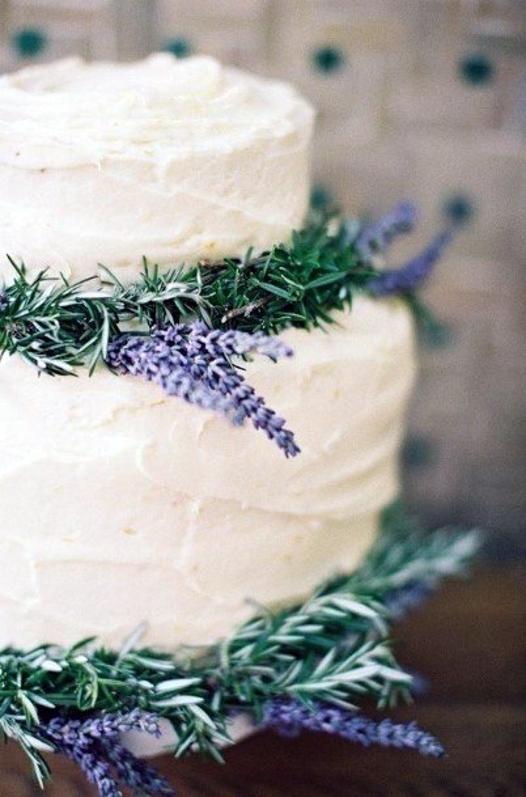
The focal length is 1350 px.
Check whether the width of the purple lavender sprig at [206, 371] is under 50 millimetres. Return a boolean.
true
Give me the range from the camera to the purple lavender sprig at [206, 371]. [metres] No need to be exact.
Somewhere near 0.44 metres.
